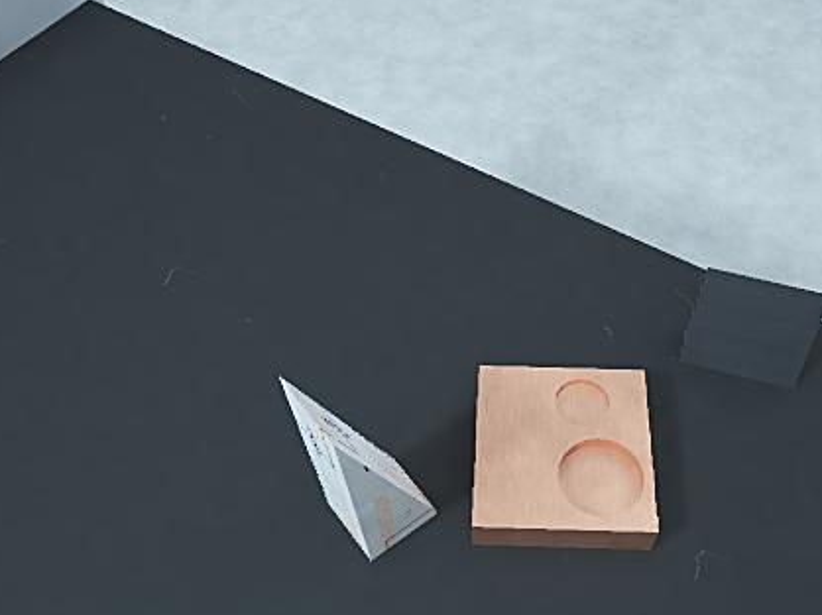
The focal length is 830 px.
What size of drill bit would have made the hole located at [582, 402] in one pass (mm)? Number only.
31
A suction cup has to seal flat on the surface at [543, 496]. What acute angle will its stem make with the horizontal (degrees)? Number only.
90
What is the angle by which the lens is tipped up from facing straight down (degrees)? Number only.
37
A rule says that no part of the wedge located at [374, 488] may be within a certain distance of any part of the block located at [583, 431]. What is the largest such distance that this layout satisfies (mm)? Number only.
20
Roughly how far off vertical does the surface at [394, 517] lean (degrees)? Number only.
0
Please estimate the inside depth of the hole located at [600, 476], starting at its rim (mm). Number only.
9
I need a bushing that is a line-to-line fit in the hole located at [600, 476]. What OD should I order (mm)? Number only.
47
